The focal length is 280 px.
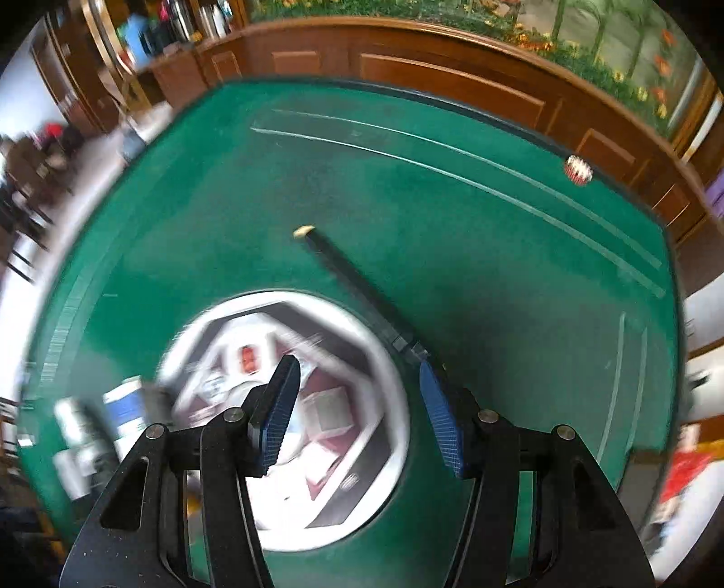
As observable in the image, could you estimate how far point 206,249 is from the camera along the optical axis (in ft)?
0.713

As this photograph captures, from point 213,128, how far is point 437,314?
0.375 m

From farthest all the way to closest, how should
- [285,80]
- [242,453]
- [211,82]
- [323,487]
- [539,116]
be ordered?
[211,82] → [539,116] → [285,80] → [323,487] → [242,453]

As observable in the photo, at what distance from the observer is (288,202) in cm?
23.3

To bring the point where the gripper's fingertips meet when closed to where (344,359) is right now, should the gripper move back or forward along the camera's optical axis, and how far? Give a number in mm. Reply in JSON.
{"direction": "forward", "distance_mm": 50}

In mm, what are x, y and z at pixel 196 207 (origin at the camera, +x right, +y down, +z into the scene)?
(-165, -91, 239)

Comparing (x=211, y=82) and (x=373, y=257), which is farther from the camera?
(x=211, y=82)

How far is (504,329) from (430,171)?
0.160m

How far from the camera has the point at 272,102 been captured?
12.37 inches

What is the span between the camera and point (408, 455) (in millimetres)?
153

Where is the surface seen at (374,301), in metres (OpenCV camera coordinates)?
(0.011, 0.003, 0.193)

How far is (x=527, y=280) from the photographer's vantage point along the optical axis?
197 mm

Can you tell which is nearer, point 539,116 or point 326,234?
point 326,234

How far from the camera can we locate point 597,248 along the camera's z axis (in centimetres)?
20.8

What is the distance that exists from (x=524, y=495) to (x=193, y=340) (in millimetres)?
271

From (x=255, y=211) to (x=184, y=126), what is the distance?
27.7 cm

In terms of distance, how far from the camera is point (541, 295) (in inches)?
7.54

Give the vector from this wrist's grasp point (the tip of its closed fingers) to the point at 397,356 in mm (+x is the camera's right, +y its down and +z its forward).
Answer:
(24, 2, 49)

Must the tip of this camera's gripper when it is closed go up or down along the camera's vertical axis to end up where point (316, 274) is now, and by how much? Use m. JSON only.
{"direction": "up", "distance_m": 0.053}

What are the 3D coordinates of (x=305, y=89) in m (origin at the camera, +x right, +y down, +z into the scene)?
(-0.079, -0.307, 0.325)

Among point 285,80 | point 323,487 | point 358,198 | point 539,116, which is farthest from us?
point 539,116

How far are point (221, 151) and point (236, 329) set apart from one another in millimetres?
230

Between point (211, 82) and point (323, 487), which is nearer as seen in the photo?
point (323, 487)

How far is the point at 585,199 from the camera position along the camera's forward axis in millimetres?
233

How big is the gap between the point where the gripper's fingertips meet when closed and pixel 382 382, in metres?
0.049

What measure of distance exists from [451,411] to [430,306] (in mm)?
120

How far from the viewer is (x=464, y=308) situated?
19.0 cm
